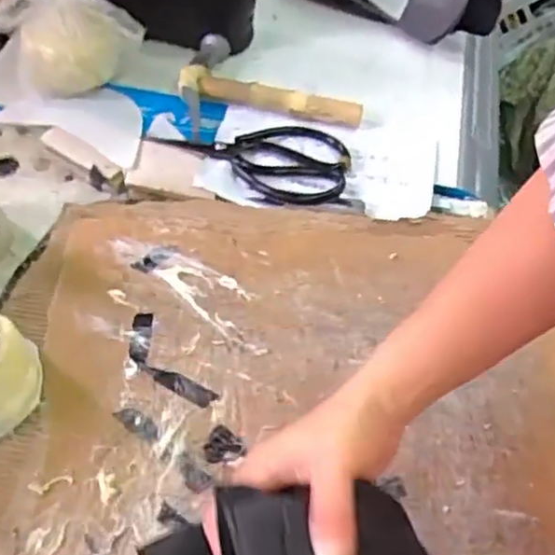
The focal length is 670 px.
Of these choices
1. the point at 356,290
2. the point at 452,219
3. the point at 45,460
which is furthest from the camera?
the point at 452,219

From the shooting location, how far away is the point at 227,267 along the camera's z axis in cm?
53.7

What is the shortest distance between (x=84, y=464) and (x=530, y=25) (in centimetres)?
140.2

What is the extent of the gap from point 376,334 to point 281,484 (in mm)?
188

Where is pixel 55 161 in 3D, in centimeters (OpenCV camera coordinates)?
(-20.7, -10.7, 62.9)

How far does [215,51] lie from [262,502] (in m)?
0.532

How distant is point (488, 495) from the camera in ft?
1.445

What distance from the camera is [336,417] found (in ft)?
1.130

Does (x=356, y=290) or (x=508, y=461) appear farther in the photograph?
(x=356, y=290)

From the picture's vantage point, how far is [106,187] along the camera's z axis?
0.605 metres

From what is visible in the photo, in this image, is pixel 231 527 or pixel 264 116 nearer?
pixel 231 527

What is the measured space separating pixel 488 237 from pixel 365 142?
0.313 metres

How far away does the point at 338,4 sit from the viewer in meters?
0.785

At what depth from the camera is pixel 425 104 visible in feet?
2.507

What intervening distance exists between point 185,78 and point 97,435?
0.379 metres

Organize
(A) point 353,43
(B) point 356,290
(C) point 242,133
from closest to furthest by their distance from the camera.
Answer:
(B) point 356,290
(C) point 242,133
(A) point 353,43

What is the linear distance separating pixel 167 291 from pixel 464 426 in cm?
24.1

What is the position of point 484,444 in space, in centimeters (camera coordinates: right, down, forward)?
(14.3, 11.6, 46.2)

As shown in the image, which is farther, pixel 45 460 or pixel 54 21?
pixel 54 21

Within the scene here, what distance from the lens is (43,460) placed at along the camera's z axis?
430 millimetres

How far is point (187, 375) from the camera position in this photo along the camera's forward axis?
1.562 feet

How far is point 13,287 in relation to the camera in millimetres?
516

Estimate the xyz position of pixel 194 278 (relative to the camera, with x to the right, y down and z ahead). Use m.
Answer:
(-0.065, 0.001, 0.525)
